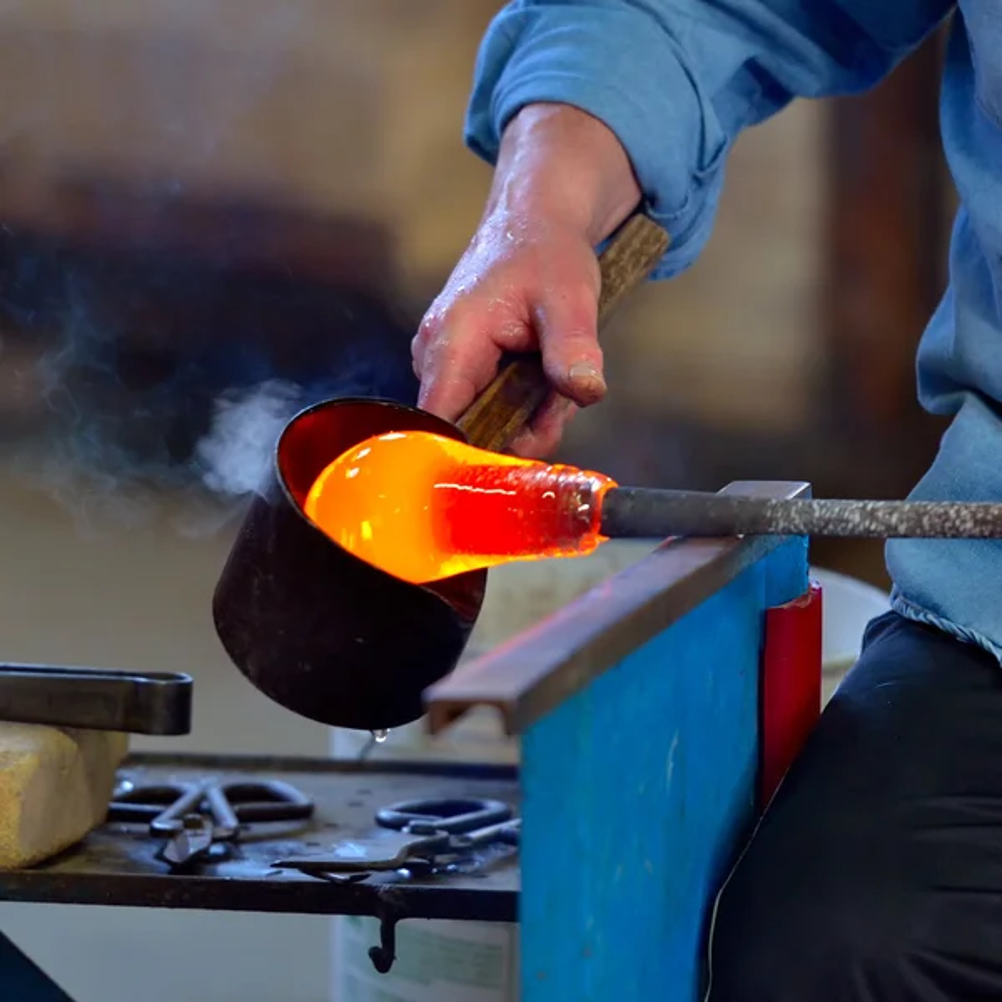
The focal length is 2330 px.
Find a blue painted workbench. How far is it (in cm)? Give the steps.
Location: (638, 759)
Edge pixels: (573, 999), (733, 488)
Apparent span = √((733 - 573)² + (999 - 488)²) = 535 px
True span ≈ 21.1 cm
Distance from the camera = focal length × true span / apparent span = 2330 × 21.1 / 535 = 91.9 cm
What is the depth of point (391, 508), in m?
1.112
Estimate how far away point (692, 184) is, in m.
1.357
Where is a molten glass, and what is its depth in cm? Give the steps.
Location: (453, 508)
Edge pixels: (306, 501), (600, 515)
Apparent span = √((600 - 306)² + (515 - 501)²) = 294 px
True span ≈ 14.0 cm
Distance from the camera = focal length × true span / apparent span = 2330 × 14.0 / 294 = 111.0 cm
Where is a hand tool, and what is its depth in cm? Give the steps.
Location: (348, 600)
Edge pixels: (268, 695), (638, 214)
Apparent span = √((638 - 268)² + (695 - 214)²) = 607 px
True span ≈ 28.4 cm
Distance from the camera = focal length × true span / apparent span = 2330 × 28.4 / 607 = 109.0 cm
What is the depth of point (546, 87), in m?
1.302
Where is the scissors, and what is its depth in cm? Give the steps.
Location: (414, 837)
Edge pixels: (276, 867), (513, 812)
Apparent span = √((513 - 276)² + (867 - 812)²) = 243 px
True span ≈ 13.5 cm
Distance from the camera = focal length × true span / apparent span = 2330 × 13.5 / 243 = 129.4 cm
